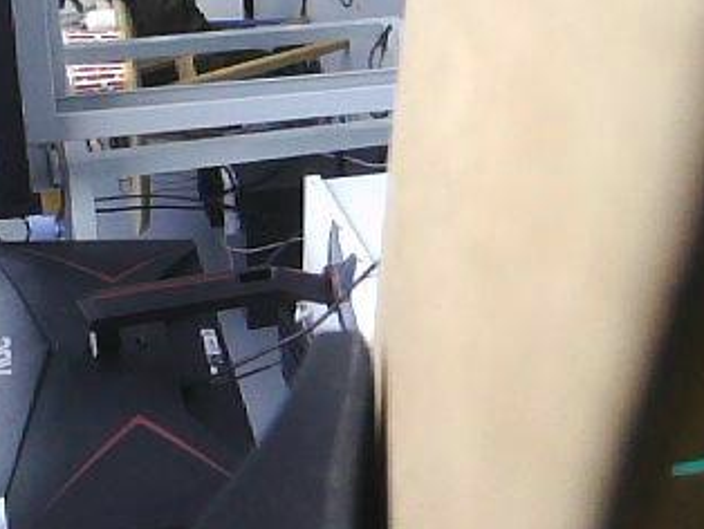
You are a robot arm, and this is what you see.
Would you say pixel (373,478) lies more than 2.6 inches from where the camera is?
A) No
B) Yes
B)
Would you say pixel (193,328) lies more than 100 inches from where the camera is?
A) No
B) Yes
A)
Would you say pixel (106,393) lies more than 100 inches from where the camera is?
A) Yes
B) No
B)
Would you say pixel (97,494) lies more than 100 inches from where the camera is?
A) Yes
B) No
B)
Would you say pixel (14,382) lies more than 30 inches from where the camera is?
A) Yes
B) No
A)
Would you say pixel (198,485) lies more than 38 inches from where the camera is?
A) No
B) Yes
B)
